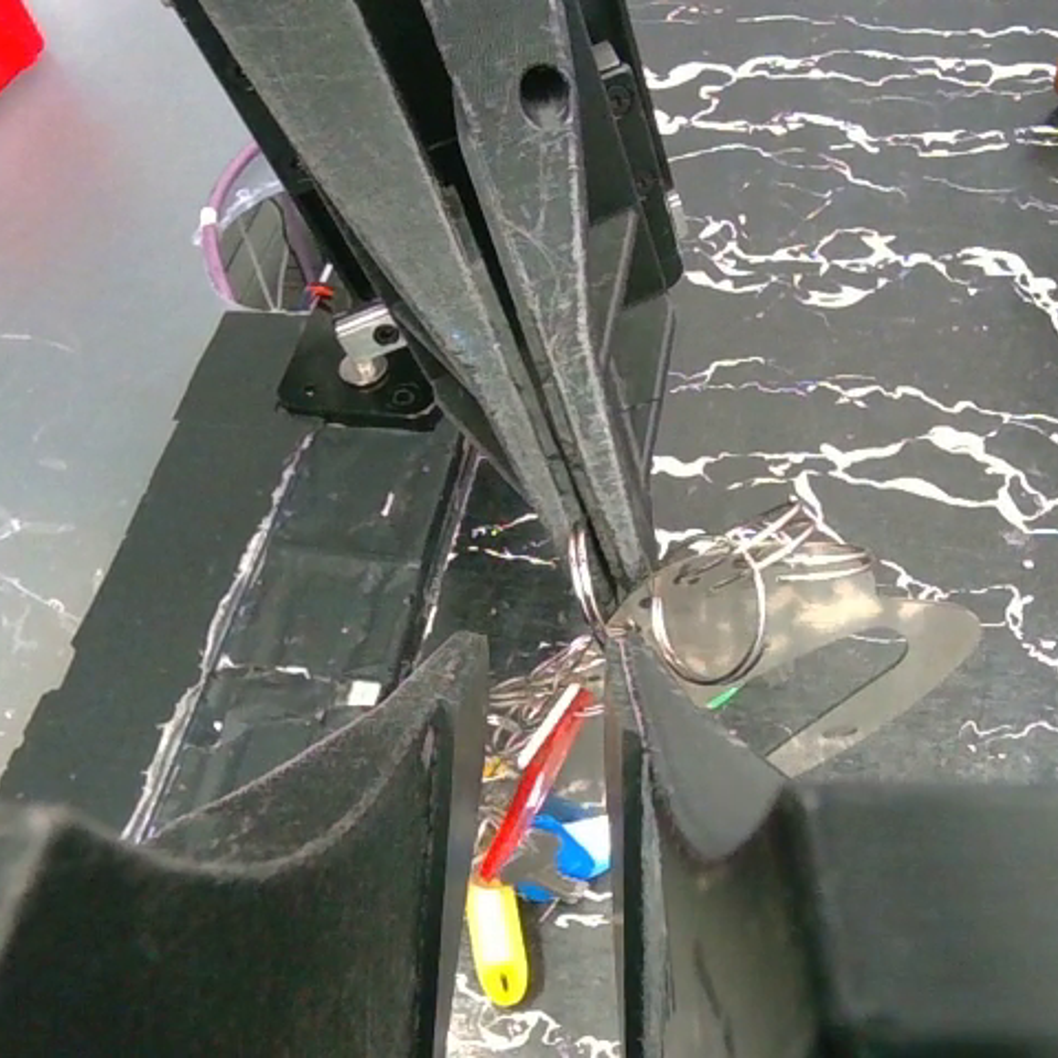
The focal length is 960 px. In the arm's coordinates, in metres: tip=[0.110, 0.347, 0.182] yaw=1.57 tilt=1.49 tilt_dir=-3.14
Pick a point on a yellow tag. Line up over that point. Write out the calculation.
Yellow tag: at (494, 924)
Spot straight below the gripper: (588, 918)
Offset right in the image ≈ -0.026 m
Offset up in the image ≈ -0.003 m
Image right, in the arm's axes = (cos(yaw), sin(yaw)) = (cos(1.57), sin(1.57)) = (0.001, 1.000)
Image up, in the arm's axes = (-sin(yaw), cos(yaw)) = (-1.000, 0.001)
Move = offset right · image right + offset up · image up = -0.026 · (0.001, 1.000) + (-0.003) · (-1.000, 0.001) = (0.003, -0.026) m
Goal = tip + move = (0.110, 0.347) + (0.003, -0.026) = (0.113, 0.321) m
Length of the move = √(0.003² + (-0.026)²) = 0.026 m
Lined up to begin with (within 0.02 m)? 0.026 ≥ 0.02, so no
